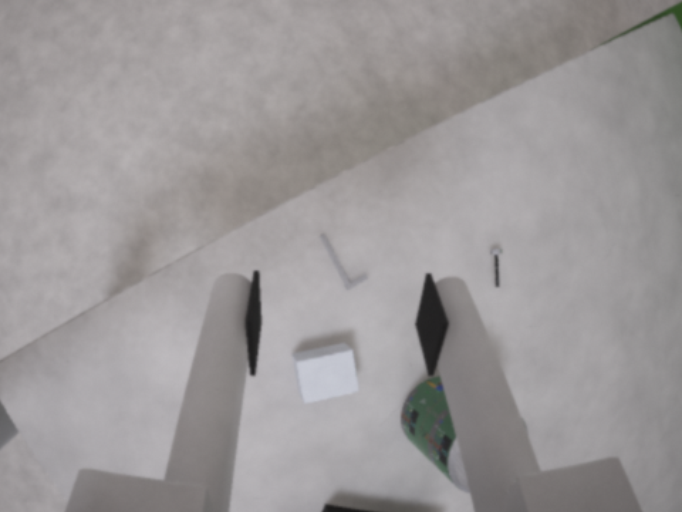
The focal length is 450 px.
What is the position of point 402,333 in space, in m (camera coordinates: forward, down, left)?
(0.411, 0.071, -0.057)

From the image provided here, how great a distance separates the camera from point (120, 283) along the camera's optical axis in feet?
3.435

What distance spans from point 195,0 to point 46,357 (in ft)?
3.631

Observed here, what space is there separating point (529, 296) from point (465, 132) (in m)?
0.180

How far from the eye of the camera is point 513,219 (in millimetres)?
439

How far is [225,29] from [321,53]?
27.7cm

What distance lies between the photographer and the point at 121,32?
1.031 metres

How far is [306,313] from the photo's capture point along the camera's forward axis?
389mm

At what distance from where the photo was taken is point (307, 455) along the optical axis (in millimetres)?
391

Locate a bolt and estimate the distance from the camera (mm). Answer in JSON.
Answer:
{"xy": [496, 266], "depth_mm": 426}

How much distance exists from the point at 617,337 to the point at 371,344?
322 millimetres

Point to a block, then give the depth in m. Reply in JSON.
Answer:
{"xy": [326, 373], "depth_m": 0.362}

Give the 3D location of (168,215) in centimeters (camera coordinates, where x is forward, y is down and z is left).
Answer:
(107.6, -10.0, 43.3)

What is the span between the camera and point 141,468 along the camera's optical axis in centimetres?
35.4

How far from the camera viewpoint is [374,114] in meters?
1.202

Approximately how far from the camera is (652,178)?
497mm

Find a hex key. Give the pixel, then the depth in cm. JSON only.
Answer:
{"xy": [340, 266], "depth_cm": 39.1}
